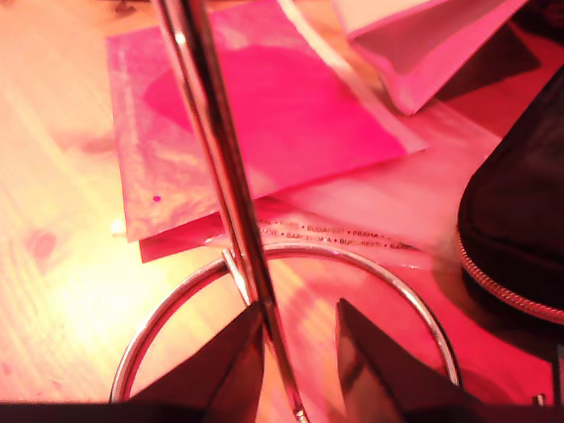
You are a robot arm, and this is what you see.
[INFO] closer: pixel (411, 171) or pixel (77, 105): pixel (411, 171)
[INFO] pixel (408, 176) z distance from camera: 9.7in
[INFO] the wooden table at (59, 277) observed depth: 9.0in
[INFO] more distant: pixel (278, 204) or pixel (538, 202): pixel (278, 204)
[INFO] pixel (472, 131)/pixel (4, 309) farther from lens: pixel (472, 131)
[INFO] the wooden table at (59, 277) to pixel (77, 105) straight line: 6.4in
